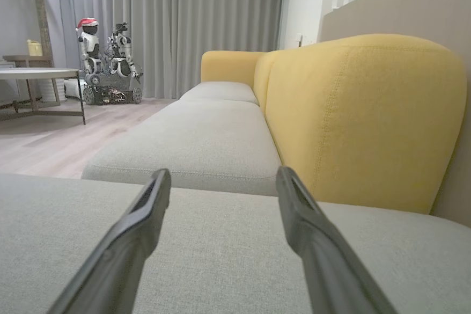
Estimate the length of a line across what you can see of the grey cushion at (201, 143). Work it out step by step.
Actual size ~ 51.1 cm
Endpoints: (118, 137), (275, 150)
Size in pixels = sqrt((275 - 118)**2 + (150 - 137)**2) = 158 px
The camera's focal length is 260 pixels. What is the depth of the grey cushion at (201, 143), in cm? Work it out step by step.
Distance = focal length * actual size / size in pixels = 260 * 51.1 / 158 = 84.1 cm
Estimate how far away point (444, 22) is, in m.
0.630
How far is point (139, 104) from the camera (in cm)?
340.7
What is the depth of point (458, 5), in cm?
58.9
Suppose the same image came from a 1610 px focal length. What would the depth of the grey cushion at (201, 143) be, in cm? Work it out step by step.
Distance = focal length * actual size / size in pixels = 1610 * 51.1 / 158 = 520.7 cm
